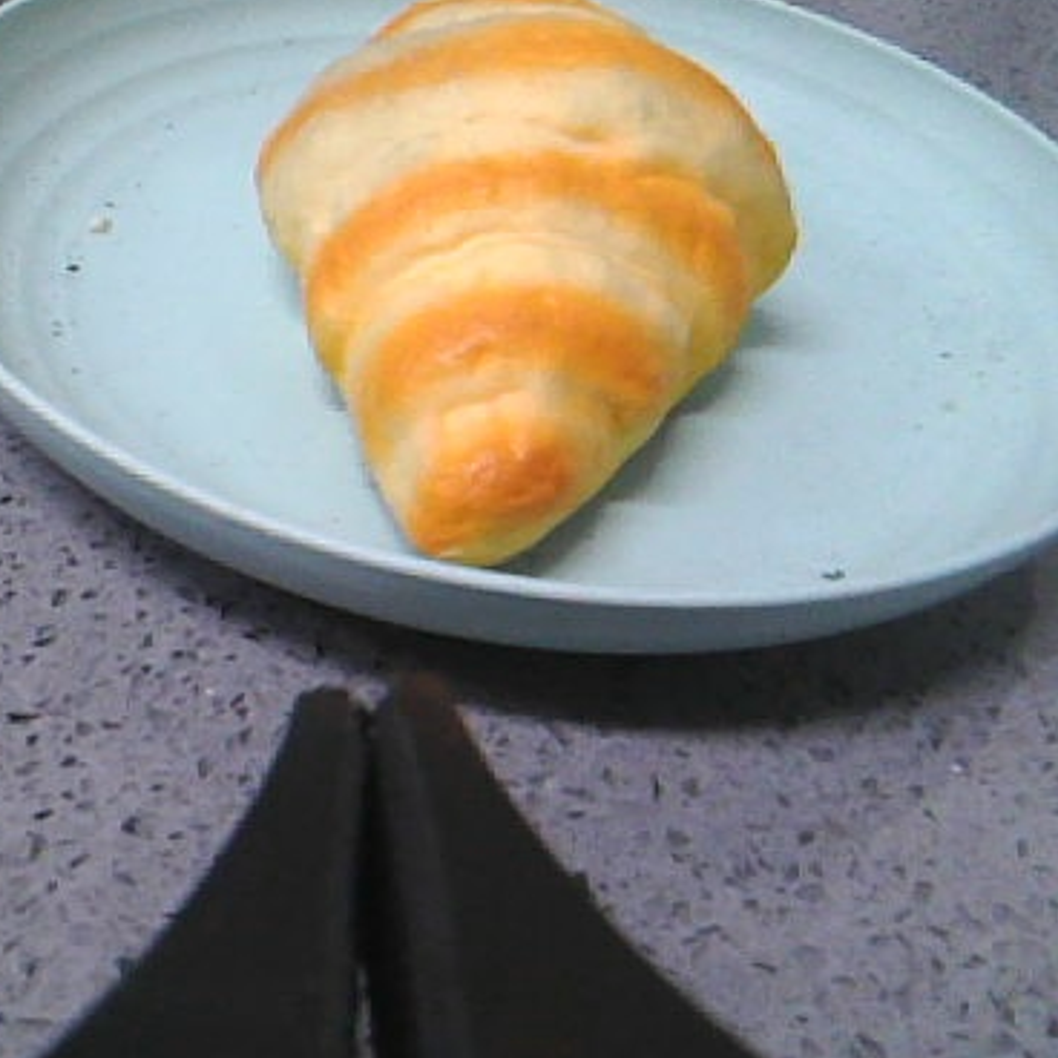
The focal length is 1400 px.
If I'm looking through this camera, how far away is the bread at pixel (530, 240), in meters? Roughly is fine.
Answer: 0.19
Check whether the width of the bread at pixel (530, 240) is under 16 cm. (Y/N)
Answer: Y
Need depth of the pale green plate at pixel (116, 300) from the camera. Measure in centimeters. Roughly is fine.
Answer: 23
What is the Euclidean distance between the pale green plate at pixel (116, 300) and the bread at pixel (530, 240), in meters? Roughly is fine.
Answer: 0.08
